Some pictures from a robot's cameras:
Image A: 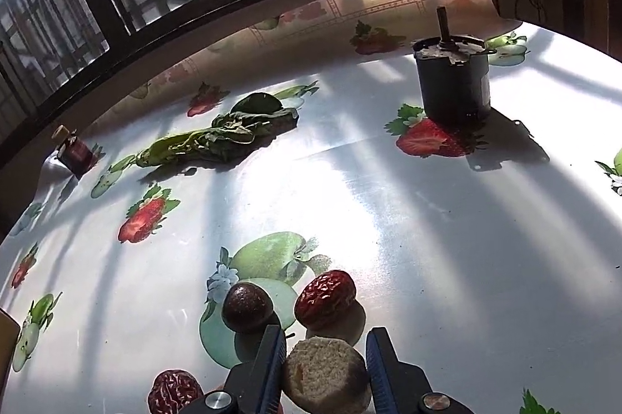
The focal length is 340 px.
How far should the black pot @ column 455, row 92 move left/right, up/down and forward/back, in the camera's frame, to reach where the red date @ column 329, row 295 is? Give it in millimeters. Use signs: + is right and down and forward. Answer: -95, +135, -67
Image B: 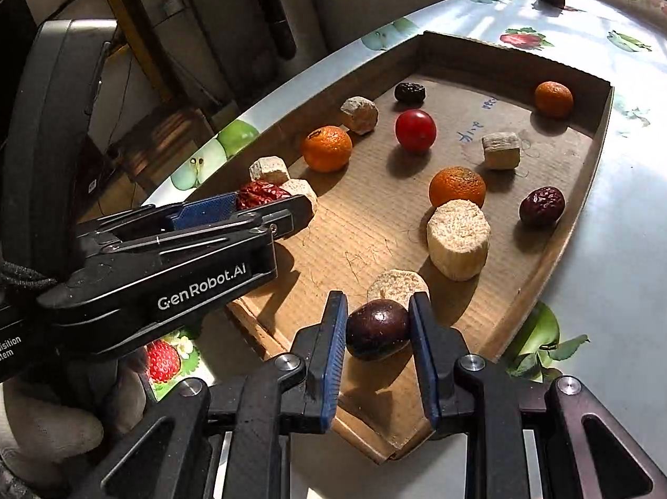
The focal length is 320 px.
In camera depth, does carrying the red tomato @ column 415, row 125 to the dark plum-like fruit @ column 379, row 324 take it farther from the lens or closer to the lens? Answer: closer
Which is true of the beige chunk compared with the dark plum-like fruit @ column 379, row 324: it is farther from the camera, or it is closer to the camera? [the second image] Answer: farther
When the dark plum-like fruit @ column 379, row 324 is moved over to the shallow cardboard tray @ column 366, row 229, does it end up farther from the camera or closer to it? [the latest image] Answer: farther
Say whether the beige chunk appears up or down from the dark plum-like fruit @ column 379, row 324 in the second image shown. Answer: up
